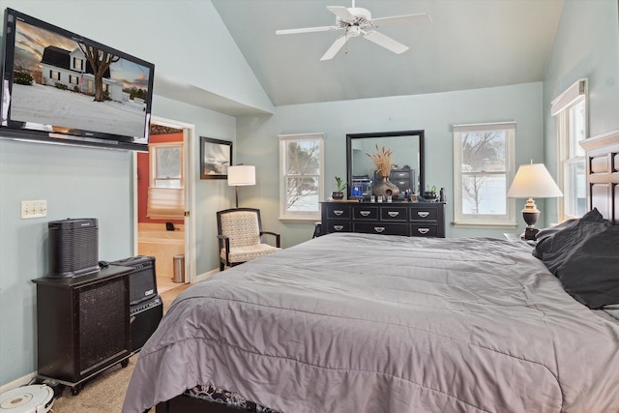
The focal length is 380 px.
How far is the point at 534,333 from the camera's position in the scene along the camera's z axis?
4.00ft

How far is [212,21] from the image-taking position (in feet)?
14.6

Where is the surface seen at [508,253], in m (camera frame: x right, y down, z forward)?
(1.27, 0.30, 2.41)

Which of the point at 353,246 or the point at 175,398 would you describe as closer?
the point at 175,398

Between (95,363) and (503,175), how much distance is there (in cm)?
479

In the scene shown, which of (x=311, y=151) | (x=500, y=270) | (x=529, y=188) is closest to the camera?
(x=500, y=270)

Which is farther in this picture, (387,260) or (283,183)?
(283,183)

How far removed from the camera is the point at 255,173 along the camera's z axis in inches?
235

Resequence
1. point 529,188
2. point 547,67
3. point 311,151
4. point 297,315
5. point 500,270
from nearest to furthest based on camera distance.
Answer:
point 297,315 < point 500,270 < point 529,188 < point 547,67 < point 311,151

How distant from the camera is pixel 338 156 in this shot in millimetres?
5547

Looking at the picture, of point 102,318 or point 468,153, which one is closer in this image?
point 102,318

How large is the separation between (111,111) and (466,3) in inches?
143

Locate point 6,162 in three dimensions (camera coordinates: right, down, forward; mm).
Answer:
(-2057, -302, 2564)

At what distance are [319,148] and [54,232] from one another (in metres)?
3.73

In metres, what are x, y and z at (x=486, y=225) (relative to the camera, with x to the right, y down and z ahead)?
(2.29, 0.25, 4.87)

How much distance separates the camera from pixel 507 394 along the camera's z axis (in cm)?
115

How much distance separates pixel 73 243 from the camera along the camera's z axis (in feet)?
8.68

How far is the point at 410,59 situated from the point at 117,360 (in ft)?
14.5

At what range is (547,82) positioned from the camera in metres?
4.44

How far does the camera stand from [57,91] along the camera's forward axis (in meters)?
2.62

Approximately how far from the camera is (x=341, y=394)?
134 centimetres

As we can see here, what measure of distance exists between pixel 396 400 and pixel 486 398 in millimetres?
273

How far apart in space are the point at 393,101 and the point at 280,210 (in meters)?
2.30
